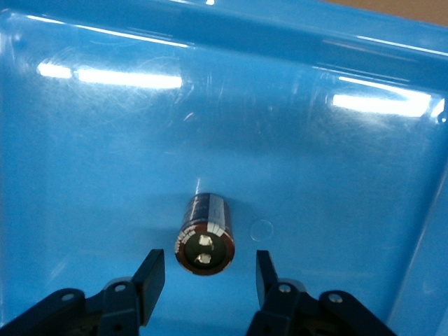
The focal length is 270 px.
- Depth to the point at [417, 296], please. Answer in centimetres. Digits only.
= 19.3
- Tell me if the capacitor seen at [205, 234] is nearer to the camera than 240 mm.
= yes
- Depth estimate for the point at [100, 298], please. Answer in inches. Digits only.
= 4.5
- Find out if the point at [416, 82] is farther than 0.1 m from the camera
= yes
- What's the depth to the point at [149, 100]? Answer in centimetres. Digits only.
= 16.1
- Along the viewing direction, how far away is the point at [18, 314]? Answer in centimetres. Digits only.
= 19.4
